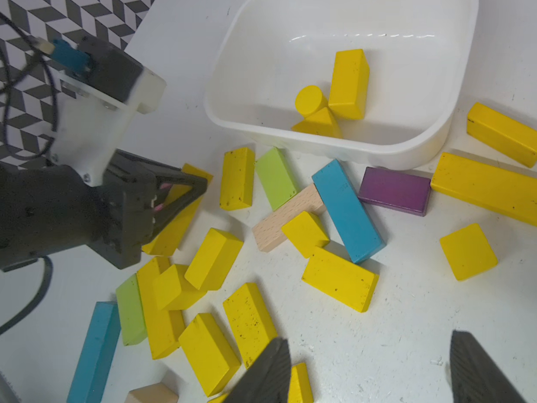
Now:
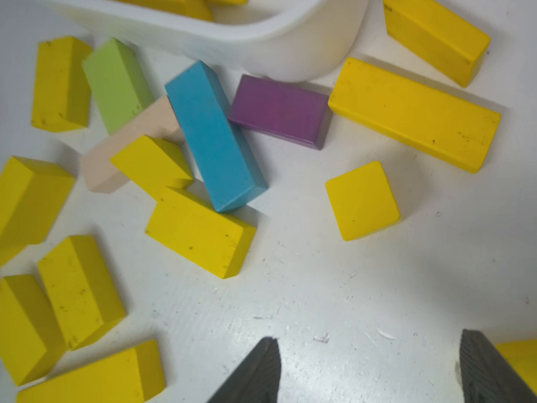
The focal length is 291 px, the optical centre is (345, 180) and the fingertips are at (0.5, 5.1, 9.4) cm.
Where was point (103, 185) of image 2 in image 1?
[268, 246]
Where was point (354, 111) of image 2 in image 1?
[451, 189]
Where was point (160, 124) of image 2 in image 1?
[310, 203]
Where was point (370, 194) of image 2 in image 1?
[473, 247]
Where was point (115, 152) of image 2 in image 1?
[283, 223]
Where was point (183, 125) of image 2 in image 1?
[325, 203]
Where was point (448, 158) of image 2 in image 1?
[525, 219]
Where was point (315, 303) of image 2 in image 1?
[430, 333]
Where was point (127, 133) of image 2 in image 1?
[286, 209]
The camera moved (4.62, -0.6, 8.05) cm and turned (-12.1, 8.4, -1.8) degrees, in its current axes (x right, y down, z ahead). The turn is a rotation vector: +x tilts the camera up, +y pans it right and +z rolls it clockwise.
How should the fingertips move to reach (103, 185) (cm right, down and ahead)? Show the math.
In image 1: (268, 246)
Lens distortion: small
Without the rotation = (268, 246) rotated by (12.1, -8.4, 1.8) degrees = (221, 182)
Disparity in x = 221 − 103 = 118 px
Pixels from centre = 221 − 345 = -124 px
Depth = (focal length × move right − pixels from centre × move ahead) / disparity = (291 × 4.62 − (-124) × 8.05) / 118 = (1344.42 − (-998.2)) / 118 = 2342.62 / 118 = 19.9 cm
Right of the camera ≈ -16.8 cm
Down from the camera ≈ 0.3 cm
From the fingertips = (right, down, depth) − fingertips = (-16.8, 0.3, 19.9) − (0.5, 5.1, 9.4) = (-17.3, -4.8, 10.5) cm
Is that point where the fingertips would close? no
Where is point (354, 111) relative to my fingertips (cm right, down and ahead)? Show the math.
In image 1: (451, 189)
Lens distortion: small
Without the rotation = (451, 189) rotated by (12.1, -8.4, 1.8) degrees = (406, 130)
Disparity in x = 406 − 354 = 52 px
Pixels from centre = 406 − 345 = 61 px
Depth = (focal length × move right − pixels from centre × move ahead) / disparity = (291 × 4.62 − 61 × 8.05) / 52 = (1344.42 − 491.05) / 52 = 853.37 / 52 = 16.4 cm
Right of the camera ≈ 0.5 cm
Down from the camera ≈ -3.6 cm
From the fingertips = (right, down, depth) − fingertips = (0.5, -3.6, 16.4) − (0.5, 5.1, 9.4) = (0.0, -8.7, 7.0) cm
Is that point where the fingertips would close? no
